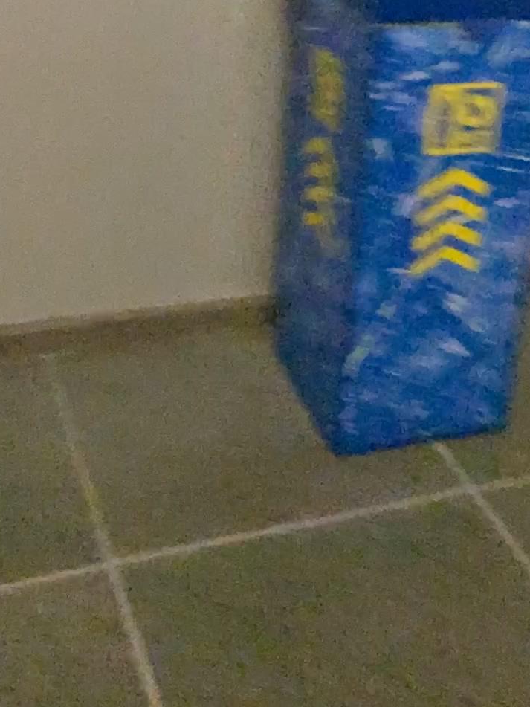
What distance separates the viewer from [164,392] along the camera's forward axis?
8.03 feet

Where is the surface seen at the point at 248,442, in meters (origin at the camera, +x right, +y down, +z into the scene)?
(-0.03, 0.17, 2.32)

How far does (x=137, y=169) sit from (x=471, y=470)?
906 mm

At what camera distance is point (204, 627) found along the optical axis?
6.28 feet

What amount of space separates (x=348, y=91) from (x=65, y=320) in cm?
93

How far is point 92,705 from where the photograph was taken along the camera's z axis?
178 cm

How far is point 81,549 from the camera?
2.05 metres

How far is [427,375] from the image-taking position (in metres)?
2.28

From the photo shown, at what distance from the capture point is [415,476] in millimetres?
2259

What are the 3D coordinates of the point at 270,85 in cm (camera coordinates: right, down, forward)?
(1, -55, 241)

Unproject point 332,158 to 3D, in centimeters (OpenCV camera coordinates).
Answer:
(12, -33, 202)

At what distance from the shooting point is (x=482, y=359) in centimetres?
231

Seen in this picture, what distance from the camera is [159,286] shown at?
103 inches

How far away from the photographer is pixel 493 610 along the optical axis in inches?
77.8
